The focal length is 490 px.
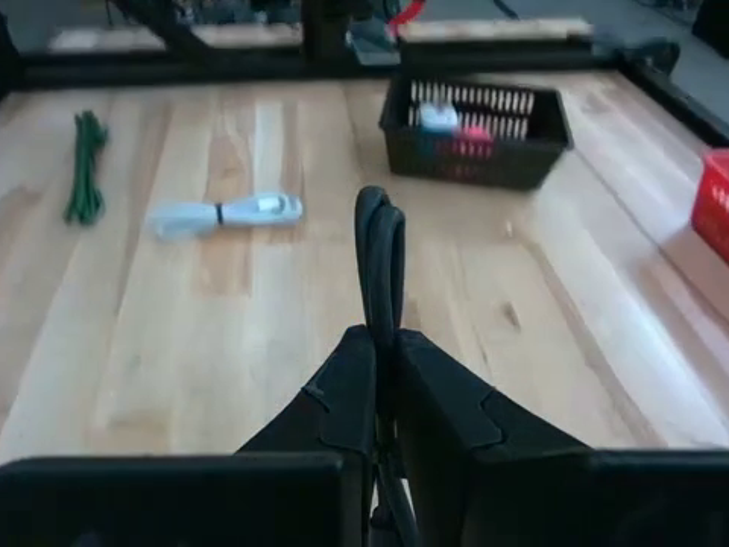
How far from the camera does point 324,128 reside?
1.632 ft

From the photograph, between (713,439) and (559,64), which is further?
(559,64)

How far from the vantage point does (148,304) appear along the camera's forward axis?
0.326m

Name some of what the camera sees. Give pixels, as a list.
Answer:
- black cable [380,266]

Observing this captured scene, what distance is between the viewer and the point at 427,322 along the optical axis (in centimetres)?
32.7

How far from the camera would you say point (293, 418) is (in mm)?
67

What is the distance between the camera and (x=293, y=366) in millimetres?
298

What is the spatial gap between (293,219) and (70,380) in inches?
7.46

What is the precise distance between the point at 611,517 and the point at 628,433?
280 mm

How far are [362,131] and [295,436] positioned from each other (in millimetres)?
466

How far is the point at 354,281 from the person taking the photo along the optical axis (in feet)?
1.149

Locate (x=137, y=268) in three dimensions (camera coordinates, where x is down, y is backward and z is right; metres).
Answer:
(-0.004, -0.350, -0.164)

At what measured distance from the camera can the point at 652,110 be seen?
0.551 meters

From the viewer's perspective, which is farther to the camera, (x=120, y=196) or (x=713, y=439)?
(x=120, y=196)

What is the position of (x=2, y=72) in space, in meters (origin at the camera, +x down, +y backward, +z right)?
(-0.217, -0.512, -0.391)

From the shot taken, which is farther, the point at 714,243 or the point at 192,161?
the point at 192,161

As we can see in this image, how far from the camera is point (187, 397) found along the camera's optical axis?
0.280 metres

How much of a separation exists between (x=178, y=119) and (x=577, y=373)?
436 mm
